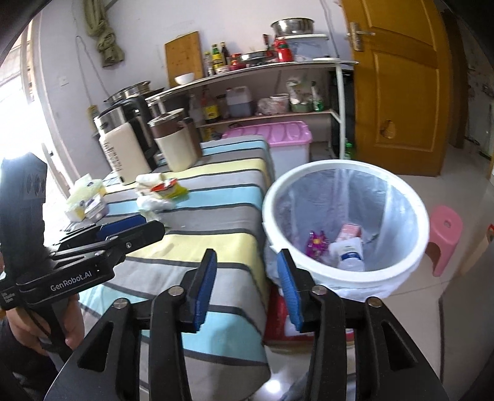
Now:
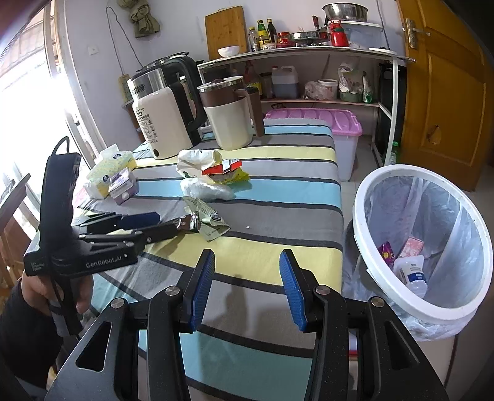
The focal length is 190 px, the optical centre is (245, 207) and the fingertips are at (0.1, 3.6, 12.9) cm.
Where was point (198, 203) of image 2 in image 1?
[150, 213]
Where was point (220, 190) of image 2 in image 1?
[164, 202]
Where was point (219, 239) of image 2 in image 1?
[164, 237]
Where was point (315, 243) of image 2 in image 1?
[229, 231]
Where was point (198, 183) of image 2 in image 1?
[149, 199]
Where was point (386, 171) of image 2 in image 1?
[302, 168]
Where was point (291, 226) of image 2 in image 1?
[214, 221]
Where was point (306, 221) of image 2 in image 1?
[225, 216]
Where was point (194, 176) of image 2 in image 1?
[147, 194]
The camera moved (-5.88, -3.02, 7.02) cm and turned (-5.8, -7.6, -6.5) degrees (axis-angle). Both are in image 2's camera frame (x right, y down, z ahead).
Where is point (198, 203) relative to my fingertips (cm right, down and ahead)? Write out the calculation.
Same point in image 1: (150, 213)
Lens distortion: too large to triangulate
Estimated depth ≈ 23.5 cm
Right of the camera ≈ -6.0 cm
Down from the camera ≈ -0.5 cm
Offset = (right, down, depth) - fingertips = (-6.0, -0.5, 23.5) - (0.1, 3.6, 12.9) = (-6.1, -4.1, 10.6) cm
Between the fingers? no
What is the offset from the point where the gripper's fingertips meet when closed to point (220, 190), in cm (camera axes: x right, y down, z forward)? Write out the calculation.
Same point in image 1: (164, 202)
Lens distortion: too large to triangulate
Estimated depth ≈ 23.9 cm
Right of the camera = (x - centre x) × depth / focal length = (220 - 245) × 23.9 / 190 = -3.1 cm
Down from the camera = (y - centre y) × depth / focal length = (190 - 207) × 23.9 / 190 = -2.1 cm
Offset = (right, down, depth) - fingertips = (-3.1, -2.1, 23.9) - (0.1, 3.6, 12.9) = (-3.2, -5.7, 11.0) cm
Between the fingers? no
